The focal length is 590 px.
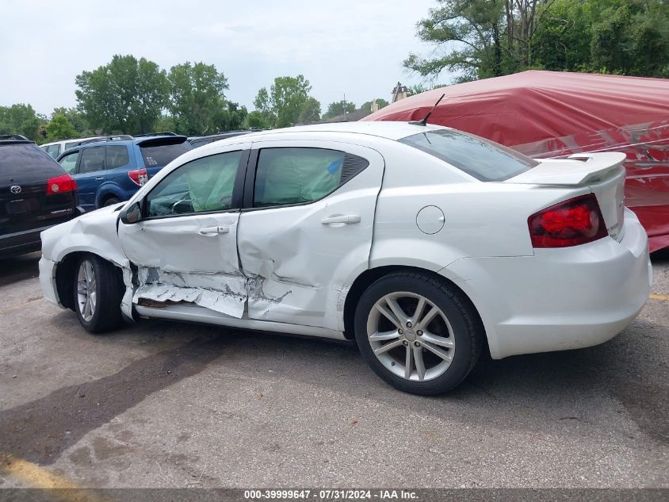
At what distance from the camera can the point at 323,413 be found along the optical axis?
339cm

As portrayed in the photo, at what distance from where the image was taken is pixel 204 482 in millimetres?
2811

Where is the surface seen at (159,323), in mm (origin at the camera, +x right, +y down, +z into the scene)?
(-1560, 651, 5282)

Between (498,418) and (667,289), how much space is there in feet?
9.04

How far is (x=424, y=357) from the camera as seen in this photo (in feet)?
11.7

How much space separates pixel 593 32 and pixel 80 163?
27996 mm

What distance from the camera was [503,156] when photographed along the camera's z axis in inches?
156

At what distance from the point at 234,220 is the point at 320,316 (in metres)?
0.93

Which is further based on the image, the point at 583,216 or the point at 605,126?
the point at 605,126

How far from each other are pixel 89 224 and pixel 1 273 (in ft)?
13.3

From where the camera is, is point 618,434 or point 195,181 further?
point 195,181

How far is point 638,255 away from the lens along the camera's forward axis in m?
3.27

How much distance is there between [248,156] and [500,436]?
96.4 inches

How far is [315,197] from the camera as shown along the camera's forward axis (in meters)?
3.78

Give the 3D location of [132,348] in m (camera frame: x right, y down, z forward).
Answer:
(-1.60, 0.77, 4.69)

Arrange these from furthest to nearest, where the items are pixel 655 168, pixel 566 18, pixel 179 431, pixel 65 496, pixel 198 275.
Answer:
pixel 566 18
pixel 655 168
pixel 198 275
pixel 179 431
pixel 65 496

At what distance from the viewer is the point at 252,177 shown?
4090 mm

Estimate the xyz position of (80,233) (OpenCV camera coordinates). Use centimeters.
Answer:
(-215, -15, 502)

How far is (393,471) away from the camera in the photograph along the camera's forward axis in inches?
109

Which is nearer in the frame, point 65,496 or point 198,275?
point 65,496

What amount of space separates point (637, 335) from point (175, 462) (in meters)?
3.12

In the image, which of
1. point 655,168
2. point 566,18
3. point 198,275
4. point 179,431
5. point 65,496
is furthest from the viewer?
point 566,18

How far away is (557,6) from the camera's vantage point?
38.4 meters
